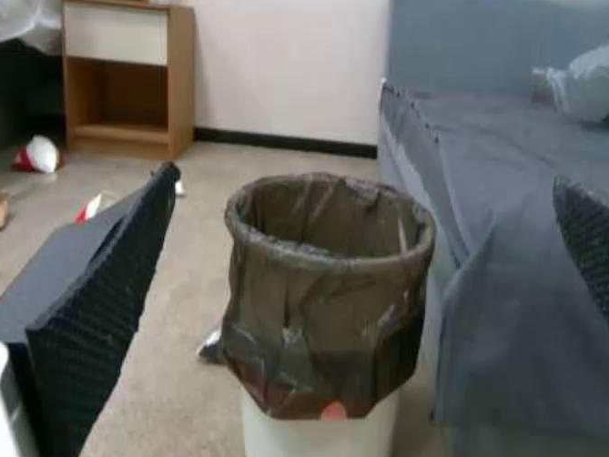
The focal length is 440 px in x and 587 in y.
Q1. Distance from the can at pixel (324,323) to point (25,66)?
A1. 1.45 metres

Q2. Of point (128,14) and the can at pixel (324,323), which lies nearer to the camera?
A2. the can at pixel (324,323)

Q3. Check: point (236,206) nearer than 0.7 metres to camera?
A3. yes

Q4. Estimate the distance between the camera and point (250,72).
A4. 1.81 metres

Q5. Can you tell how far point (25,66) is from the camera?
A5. 1.46 metres

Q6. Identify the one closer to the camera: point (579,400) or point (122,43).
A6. point (579,400)

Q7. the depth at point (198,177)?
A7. 1.51 metres

